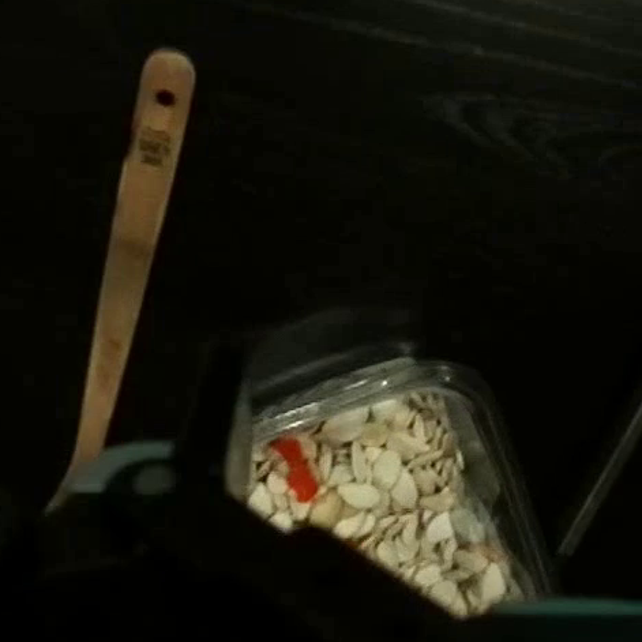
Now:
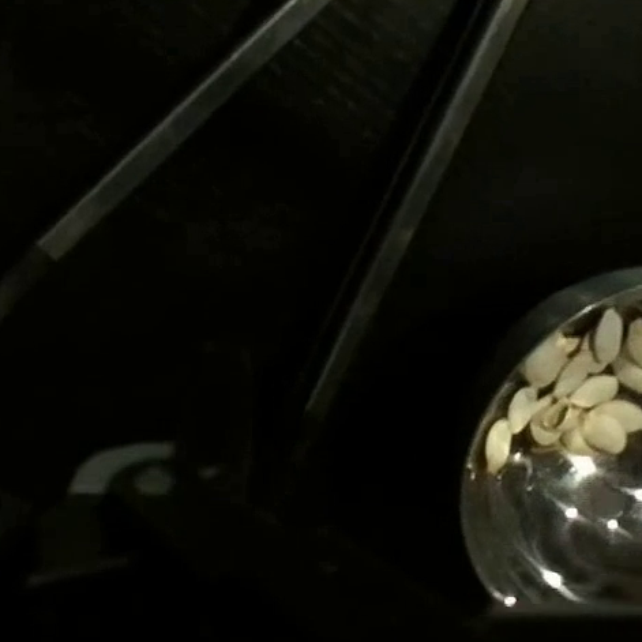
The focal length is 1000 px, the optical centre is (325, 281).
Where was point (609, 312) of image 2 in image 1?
out of view
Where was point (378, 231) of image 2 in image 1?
out of view
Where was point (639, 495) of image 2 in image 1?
out of view
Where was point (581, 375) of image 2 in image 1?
out of view
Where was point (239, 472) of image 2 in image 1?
on the gripper
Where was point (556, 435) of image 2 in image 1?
out of view
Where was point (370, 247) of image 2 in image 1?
out of view
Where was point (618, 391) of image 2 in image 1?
out of view
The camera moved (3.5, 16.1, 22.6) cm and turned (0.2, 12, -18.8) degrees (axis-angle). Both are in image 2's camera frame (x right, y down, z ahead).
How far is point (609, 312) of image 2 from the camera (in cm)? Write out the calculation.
Match in image 1: out of view, so can't triangulate
Depth ~ 30.8 cm
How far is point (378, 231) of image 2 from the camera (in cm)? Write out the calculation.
Match in image 1: out of view, so can't triangulate
Depth ~ 30.7 cm
